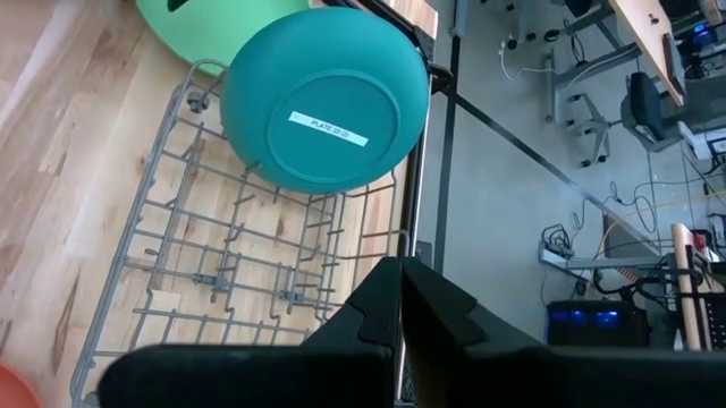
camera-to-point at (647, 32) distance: 2.16 m.
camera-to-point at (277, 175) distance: 0.39 m.
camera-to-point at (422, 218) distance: 1.88 m.
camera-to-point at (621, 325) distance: 2.09 m.
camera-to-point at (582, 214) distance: 3.01 m.
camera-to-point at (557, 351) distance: 0.04 m.
